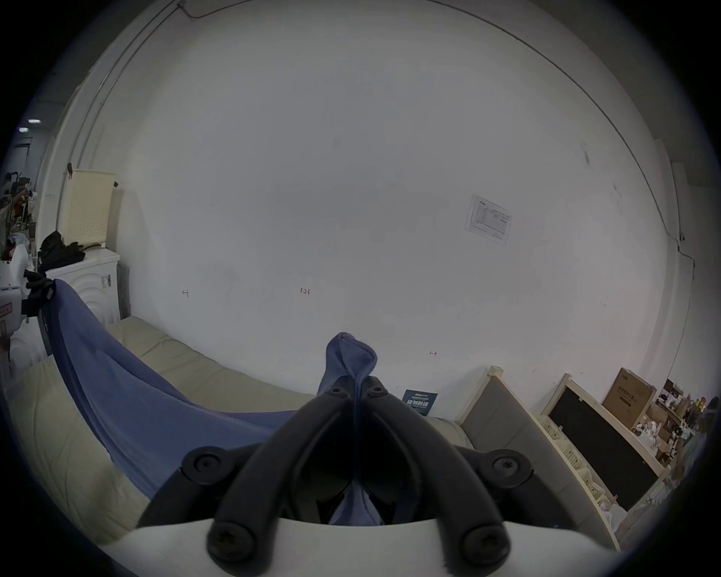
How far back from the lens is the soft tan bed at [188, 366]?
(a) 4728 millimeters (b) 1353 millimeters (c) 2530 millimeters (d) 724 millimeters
d
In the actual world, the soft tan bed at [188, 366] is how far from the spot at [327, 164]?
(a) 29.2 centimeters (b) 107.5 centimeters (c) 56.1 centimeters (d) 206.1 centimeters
b
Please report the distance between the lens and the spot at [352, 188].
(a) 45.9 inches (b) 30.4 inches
b
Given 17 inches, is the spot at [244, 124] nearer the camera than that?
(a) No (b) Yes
a
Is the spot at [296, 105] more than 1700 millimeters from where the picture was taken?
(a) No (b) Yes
a
